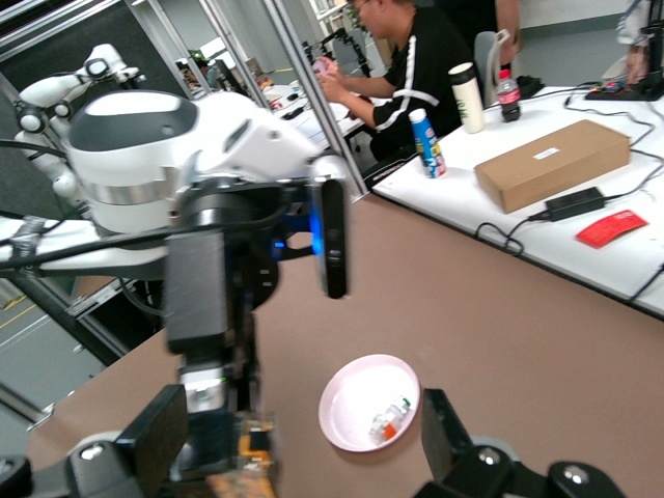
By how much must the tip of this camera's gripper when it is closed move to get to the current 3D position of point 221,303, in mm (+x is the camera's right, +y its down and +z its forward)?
(-48, -32, 47)

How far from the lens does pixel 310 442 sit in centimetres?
69.9

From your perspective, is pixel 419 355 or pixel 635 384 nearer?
pixel 635 384

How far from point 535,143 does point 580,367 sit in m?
0.629

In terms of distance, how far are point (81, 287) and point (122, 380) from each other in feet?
2.976

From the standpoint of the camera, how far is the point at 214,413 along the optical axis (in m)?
0.197

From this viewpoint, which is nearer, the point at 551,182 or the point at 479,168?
the point at 551,182

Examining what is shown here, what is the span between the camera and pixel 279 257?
0.285 m

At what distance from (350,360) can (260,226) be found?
0.609m

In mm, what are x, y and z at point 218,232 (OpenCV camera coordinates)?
(-67, -10, 233)

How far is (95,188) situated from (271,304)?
799mm

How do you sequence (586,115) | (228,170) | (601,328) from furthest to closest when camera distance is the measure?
(586,115), (601,328), (228,170)

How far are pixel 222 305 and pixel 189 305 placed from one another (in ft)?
0.058

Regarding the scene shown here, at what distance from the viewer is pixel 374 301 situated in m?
0.914

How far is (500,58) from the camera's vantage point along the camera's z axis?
168.8cm

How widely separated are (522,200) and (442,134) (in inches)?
31.84

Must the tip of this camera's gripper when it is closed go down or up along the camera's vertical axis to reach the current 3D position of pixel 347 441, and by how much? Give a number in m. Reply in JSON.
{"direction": "down", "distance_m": 0.255}

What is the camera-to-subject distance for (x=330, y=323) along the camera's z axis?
919 mm

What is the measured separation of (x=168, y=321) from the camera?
0.208m

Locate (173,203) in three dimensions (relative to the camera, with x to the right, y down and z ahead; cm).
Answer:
(-11.7, -3.4, 29.1)

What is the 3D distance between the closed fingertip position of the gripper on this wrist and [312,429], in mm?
616

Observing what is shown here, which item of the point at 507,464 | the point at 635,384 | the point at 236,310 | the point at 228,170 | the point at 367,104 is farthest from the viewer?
the point at 367,104

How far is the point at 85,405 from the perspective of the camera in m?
1.084

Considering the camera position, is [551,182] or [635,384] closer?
[635,384]

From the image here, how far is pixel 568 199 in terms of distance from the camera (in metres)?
0.869

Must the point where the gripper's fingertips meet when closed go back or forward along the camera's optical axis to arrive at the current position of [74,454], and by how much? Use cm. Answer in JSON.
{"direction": "back", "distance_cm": 6.1}

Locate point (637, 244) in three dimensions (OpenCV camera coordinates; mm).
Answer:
(557, -12, 731)
